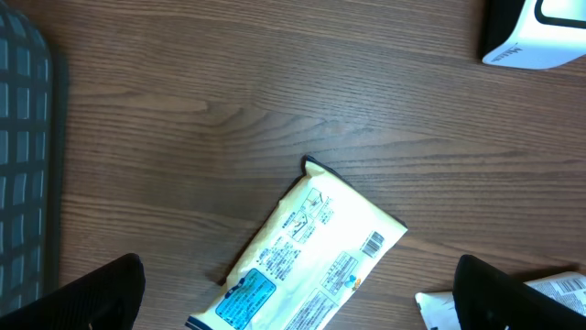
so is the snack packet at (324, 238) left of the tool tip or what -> no
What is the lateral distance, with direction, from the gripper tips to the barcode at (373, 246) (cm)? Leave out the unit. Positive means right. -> 8.2
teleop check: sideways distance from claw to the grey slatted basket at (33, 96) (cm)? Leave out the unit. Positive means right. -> -22.8
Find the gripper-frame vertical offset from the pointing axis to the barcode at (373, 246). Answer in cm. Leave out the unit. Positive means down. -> 13.9
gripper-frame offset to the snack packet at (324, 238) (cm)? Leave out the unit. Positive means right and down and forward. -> (3.3, 13.8, 18.1)
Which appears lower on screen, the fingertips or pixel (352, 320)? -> pixel (352, 320)
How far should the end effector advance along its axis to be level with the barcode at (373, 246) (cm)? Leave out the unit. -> 17.0
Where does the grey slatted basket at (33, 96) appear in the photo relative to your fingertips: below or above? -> above
